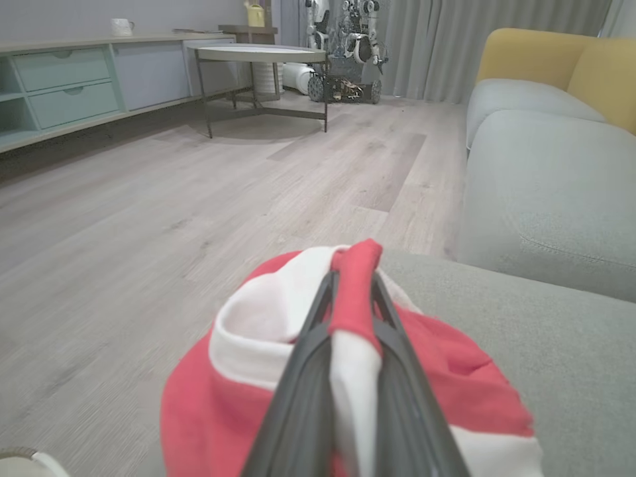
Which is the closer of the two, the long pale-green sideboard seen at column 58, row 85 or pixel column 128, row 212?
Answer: pixel column 128, row 212
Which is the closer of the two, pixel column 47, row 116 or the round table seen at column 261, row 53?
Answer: pixel column 47, row 116
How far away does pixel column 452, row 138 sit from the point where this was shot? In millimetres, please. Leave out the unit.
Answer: 2162
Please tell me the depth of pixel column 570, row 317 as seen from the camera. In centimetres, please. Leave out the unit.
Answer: 29.4
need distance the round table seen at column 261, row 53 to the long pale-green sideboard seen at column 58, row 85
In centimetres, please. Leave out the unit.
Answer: 93.9
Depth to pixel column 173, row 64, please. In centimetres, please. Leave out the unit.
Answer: 204.0
